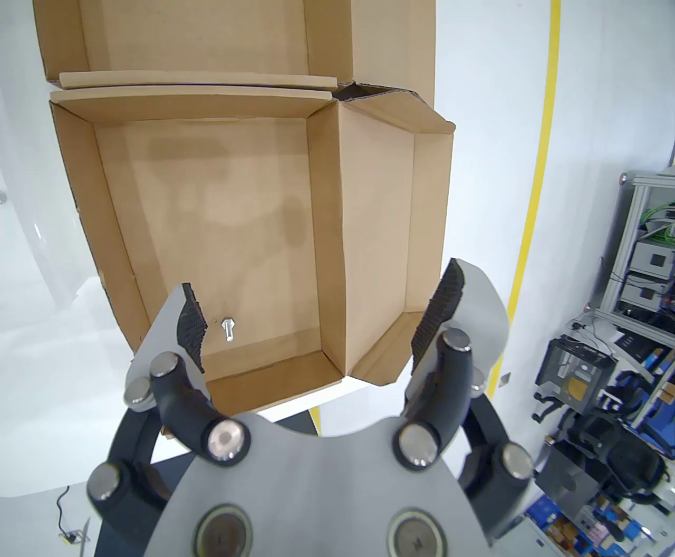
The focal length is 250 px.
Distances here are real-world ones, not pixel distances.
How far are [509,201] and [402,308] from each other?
1.377 metres

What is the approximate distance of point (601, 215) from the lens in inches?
70.51

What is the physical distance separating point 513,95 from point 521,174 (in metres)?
0.410

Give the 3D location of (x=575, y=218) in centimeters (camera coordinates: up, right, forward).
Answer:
(35.1, 175.7, 167.5)

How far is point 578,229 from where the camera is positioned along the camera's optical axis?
1.732 metres

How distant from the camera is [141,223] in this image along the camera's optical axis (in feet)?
0.829

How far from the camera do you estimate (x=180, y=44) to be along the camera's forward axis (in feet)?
0.721

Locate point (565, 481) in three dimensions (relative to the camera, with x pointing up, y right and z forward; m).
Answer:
(-2.531, 2.844, 2.648)

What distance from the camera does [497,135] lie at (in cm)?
123.5

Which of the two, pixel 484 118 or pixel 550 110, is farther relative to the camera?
pixel 550 110

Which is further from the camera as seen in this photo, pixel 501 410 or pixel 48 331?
pixel 501 410

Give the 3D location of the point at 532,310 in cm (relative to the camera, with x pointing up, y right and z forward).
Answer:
(-32.1, 156.1, 184.2)

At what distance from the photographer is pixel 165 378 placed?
0.242 ft

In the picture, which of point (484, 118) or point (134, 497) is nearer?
point (134, 497)

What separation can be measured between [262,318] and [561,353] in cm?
285.1

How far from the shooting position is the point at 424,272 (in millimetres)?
459

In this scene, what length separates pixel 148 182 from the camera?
0.245 metres

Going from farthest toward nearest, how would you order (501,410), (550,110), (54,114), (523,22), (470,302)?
(501,410), (550,110), (523,22), (54,114), (470,302)

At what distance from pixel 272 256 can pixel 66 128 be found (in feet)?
0.673

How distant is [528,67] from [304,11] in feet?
5.207

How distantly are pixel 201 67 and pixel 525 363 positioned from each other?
9.103 ft

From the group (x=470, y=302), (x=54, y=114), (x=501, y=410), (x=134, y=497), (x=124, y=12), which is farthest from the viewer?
(x=501, y=410)

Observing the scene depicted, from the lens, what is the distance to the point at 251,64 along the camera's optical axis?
0.245 meters
